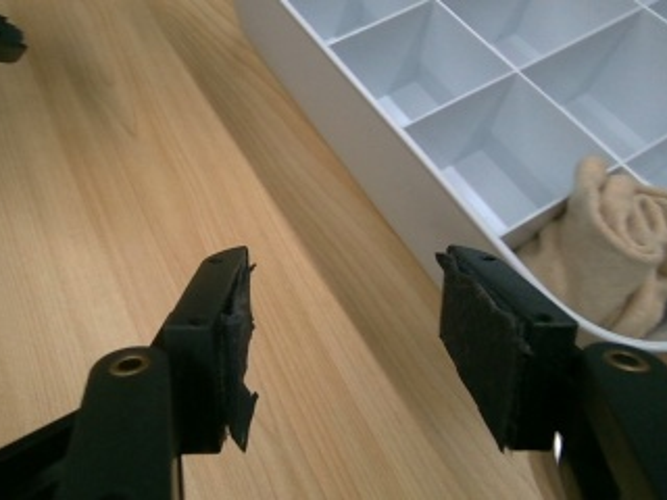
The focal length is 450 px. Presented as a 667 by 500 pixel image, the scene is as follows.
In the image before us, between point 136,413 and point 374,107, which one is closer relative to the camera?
point 136,413

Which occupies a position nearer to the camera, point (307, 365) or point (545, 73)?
point (307, 365)

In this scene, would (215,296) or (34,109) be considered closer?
(215,296)

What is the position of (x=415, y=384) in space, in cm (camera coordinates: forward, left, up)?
(20.5, -3.6, -6.0)

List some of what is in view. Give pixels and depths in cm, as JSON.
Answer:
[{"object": "cloth", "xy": [620, 248], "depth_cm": 15.7}]

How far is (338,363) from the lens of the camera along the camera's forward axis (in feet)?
0.686

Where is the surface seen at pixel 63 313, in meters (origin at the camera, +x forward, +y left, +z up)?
(0.219, 0.136, -0.032)

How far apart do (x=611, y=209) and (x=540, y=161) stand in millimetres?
69

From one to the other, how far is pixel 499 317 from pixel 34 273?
0.239 meters

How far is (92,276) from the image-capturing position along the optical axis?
22.8cm

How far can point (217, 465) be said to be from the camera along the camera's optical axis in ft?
0.622

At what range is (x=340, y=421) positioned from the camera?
19.8 centimetres

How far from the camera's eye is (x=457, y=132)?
0.225m

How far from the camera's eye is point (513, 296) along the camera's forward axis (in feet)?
0.259

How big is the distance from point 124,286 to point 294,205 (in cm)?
9.8

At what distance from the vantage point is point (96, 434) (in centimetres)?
5.2

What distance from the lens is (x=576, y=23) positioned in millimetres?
265

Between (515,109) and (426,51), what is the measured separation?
6.7cm
